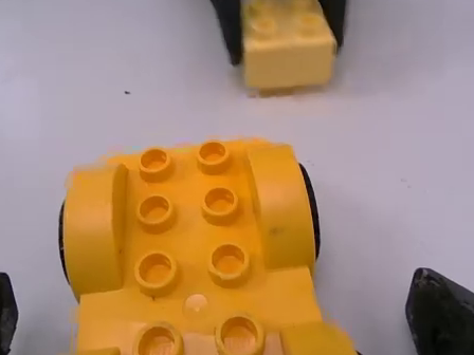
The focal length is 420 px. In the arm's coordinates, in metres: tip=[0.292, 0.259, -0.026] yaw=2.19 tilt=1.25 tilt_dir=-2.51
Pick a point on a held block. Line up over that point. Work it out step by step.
Held block: pixel (289, 48)
Spot straight below the gripper: (212, 294)
Gap right in the image ≈ 0.029 m
Gap up in the image ≈ 0.087 m
Image right, in the arm's axes = (cos(yaw), sin(yaw)) = (cos(2.19), sin(2.19)) = (-0.580, 0.814)
Image up, in the arm's axes = (-sin(yaw), cos(yaw)) = (-0.814, -0.580)
Move = gap right · image right + gap up · image up = 0.029 · (-0.580, 0.814) + 0.087 · (-0.814, -0.580) = (-0.088, -0.027) m
Goal = tip + move = (0.292, 0.259) + (-0.088, -0.027) = (0.204, 0.232) m
Distance to move = √((-0.088)² + (-0.027)²) = 0.092 m
Lined up to begin with (within 0.02 m)? 0.092 ≥ 0.02, so no
